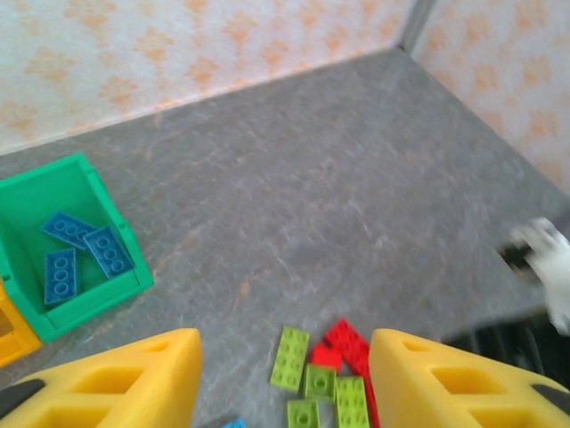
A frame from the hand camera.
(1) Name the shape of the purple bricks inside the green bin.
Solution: They're rectangular, but blue, not purple.
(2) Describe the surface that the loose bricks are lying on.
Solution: A grey, marbled, stone-like surface.
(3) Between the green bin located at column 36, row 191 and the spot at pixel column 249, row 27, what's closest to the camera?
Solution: the green bin located at column 36, row 191
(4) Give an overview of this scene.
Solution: Yellow gripper fingers reach in from the bottom of the view, with loose green and red toy bricks between and beyond them. On the left, a green bin holds three blue bricks, with part of a yellow-orange bin next to it. A blurry black and white object is at the right, and walls with an orange floral pattern stand behind the grey surface.
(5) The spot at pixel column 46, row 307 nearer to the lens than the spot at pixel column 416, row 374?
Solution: nope
